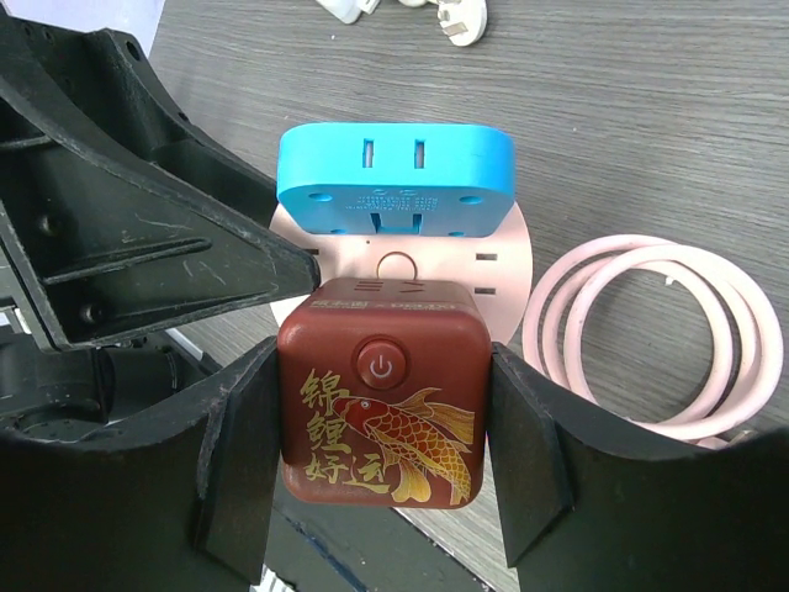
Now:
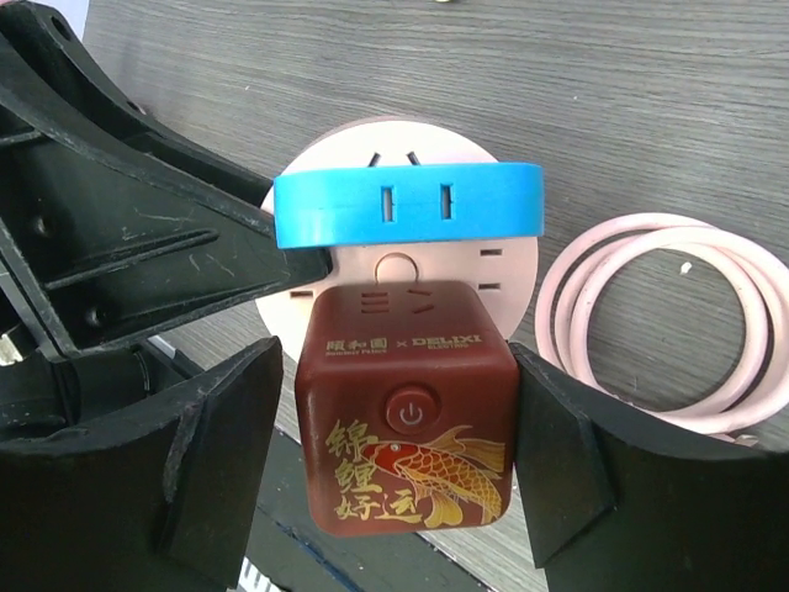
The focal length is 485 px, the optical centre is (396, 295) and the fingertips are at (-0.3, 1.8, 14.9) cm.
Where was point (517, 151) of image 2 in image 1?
[522, 174]
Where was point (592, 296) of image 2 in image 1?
[585, 305]
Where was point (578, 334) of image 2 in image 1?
[571, 341]
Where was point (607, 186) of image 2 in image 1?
[600, 206]
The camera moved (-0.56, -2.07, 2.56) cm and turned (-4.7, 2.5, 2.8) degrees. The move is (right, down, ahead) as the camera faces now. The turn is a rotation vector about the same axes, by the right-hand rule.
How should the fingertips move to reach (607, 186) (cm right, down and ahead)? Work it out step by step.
In image 1: (600, 206)
Lens distortion: small
Without the rotation = (600, 206) rotated by (4.7, -2.5, -2.8) degrees = (574, 157)
Parallax in x = 574 - 607 = -33 px
Pixels from centre = 574 - 396 = 178 px
Depth = (focal length * move right - pixels from centre * move ahead) / parallax = (485 * (-0.56) - 178 * 2.56) / (-33) = (-271.6 - 455.68) / (-33) = -727.28 / (-33) = 22.0 cm
Right of the camera = (x - centre x) * depth / focal length = (607 - 396) * 22.0 / 485 = 9.6 cm
Down from the camera = (y - centre y) * depth / focal length = (186 - 295) * 22.0 / 485 = -4.9 cm
Offset = (right, down, depth) - fingertips = (9.6, -4.9, 22.0) - (-0.3, 1.8, 14.9) = (9.9, -6.7, 7.1) cm
Is that point where the fingertips would close? no
